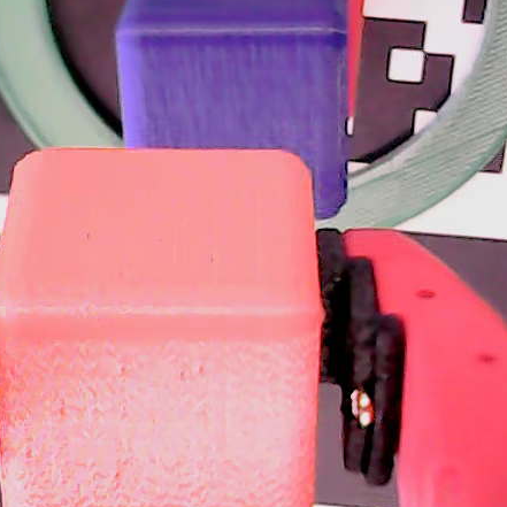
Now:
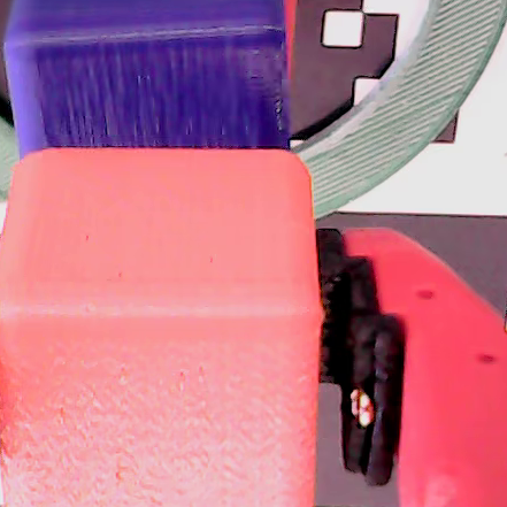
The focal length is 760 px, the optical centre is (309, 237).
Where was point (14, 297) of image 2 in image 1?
moved
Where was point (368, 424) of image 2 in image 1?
moved
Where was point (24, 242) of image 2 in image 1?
moved
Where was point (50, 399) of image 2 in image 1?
moved
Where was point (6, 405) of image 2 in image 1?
moved
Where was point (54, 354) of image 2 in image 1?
moved
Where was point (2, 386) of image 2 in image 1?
moved
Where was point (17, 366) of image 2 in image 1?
moved
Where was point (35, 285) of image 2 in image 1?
moved
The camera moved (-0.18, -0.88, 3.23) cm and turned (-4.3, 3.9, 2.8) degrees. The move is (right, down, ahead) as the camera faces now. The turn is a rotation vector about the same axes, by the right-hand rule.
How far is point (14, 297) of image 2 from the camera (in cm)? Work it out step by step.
In image 1: it moved, so can't triangulate
Depth by eye: about 9.5 cm
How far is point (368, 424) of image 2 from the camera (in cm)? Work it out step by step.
In image 1: it moved, so can't triangulate
Depth by eye: about 10.0 cm
